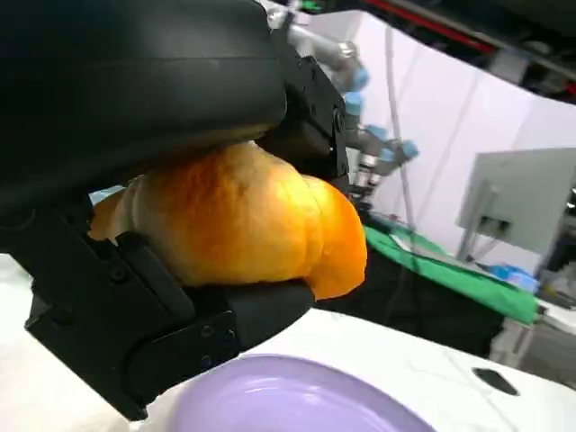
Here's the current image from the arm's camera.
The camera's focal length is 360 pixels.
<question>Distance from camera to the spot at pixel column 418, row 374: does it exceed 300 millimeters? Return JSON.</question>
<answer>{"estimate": true}</answer>
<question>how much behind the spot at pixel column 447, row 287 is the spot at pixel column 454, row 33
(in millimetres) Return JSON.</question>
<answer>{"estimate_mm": 2063}</answer>
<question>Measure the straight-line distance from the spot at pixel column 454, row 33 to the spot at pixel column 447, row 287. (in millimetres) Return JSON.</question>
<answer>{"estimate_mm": 2836}</answer>
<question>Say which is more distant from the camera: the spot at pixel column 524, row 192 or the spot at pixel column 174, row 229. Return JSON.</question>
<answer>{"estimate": "spot at pixel column 524, row 192"}</answer>
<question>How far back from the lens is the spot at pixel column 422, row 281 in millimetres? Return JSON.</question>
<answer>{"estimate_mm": 832}</answer>
